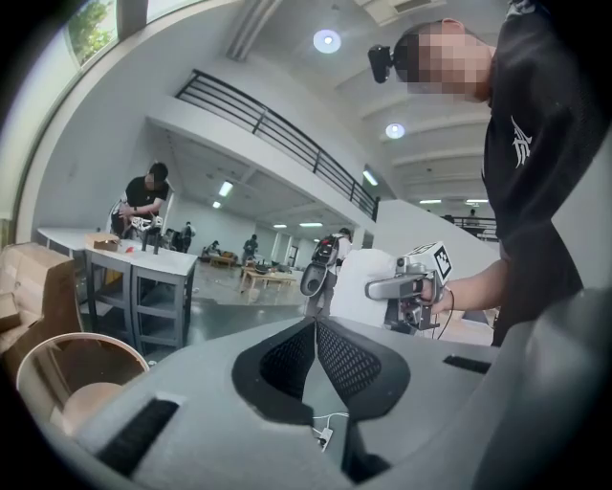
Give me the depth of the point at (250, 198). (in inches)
182.1 inches
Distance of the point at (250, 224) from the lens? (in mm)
6476 millimeters
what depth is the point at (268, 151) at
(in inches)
87.0 inches
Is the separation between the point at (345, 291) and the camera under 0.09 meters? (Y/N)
N
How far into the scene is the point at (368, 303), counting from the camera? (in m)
0.198 meters
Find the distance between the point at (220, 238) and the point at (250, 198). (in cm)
267.8 centimeters
